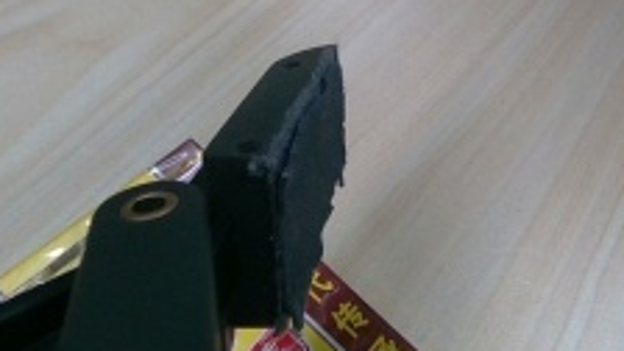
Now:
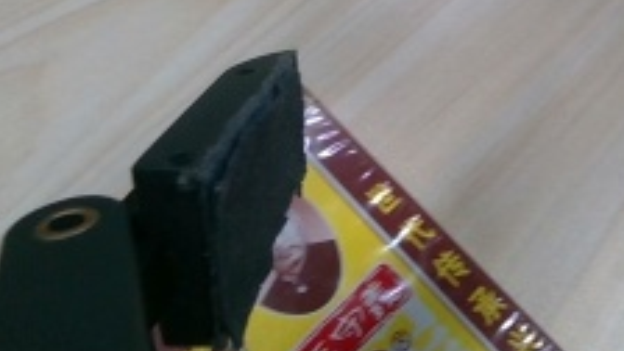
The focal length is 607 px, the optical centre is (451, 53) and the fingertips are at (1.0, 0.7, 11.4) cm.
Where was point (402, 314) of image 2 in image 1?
out of view
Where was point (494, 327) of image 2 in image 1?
out of view
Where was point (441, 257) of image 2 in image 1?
[340, 309]
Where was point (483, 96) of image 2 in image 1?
[382, 138]
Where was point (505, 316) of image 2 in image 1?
out of view
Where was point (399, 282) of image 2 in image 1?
[296, 340]
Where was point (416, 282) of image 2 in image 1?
[313, 338]
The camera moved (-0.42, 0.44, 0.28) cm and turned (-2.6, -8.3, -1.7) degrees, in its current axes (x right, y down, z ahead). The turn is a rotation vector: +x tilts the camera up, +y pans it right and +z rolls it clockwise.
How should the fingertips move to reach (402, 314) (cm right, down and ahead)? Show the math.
In image 1: out of view, so can't triangulate
Estimated depth: about 12.8 cm
Right of the camera = (x - centre x) * depth / focal length = (402 - 451) * 12.8 / 607 = -1.0 cm
Down from the camera = (y - centre y) * depth / focal length = (314 - 53) * 12.8 / 607 = 5.5 cm
Offset = (right, down, depth) - fingertips = (-1.0, 5.5, 12.8) - (1.0, 0.7, 11.4) = (-2.0, 4.8, 1.4) cm
Between the fingers? no
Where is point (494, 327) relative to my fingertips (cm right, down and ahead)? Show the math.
In image 1: out of view, so can't triangulate
Estimated depth: about 13.0 cm
Right of the camera = (x - centre x) * depth / focal length = (494 - 451) * 13.0 / 607 = 0.9 cm
Down from the camera = (y - centre y) * depth / focal length = (327 - 53) * 13.0 / 607 = 5.9 cm
Offset = (right, down, depth) - fingertips = (0.9, 5.9, 13.0) - (1.0, 0.7, 11.4) = (-0.1, 5.2, 1.6) cm
Between the fingers? no
